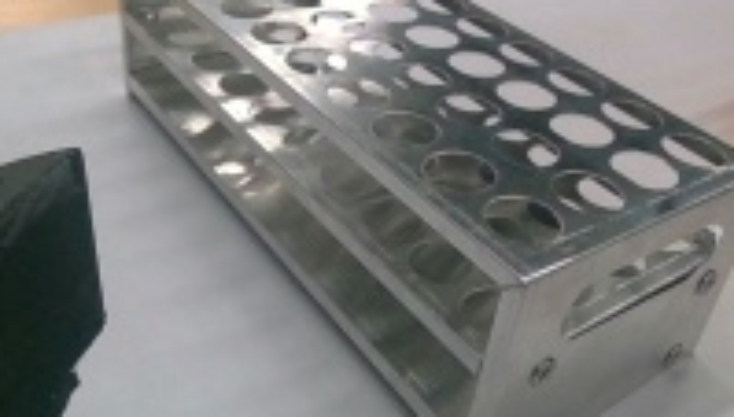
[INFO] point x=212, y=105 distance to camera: 287 millimetres.
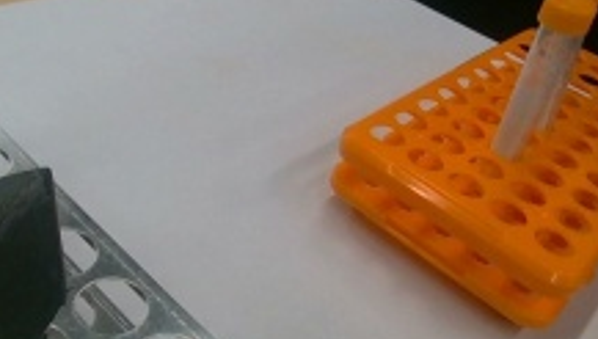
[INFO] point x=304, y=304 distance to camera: 264 millimetres.
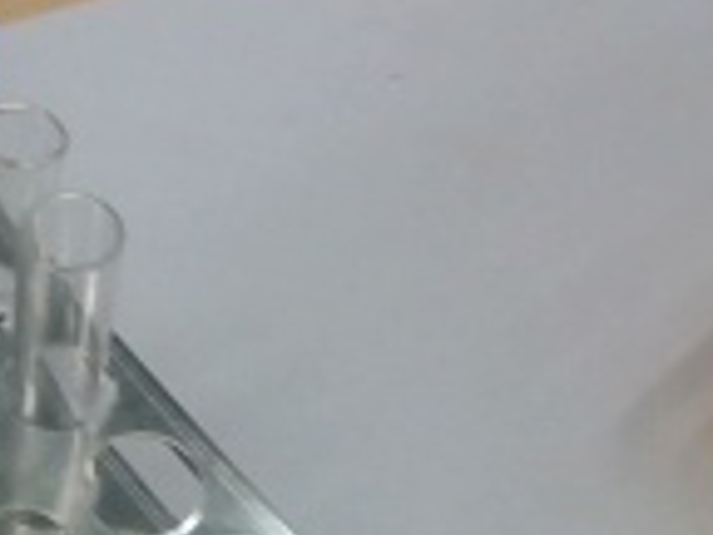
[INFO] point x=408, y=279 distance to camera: 326 millimetres.
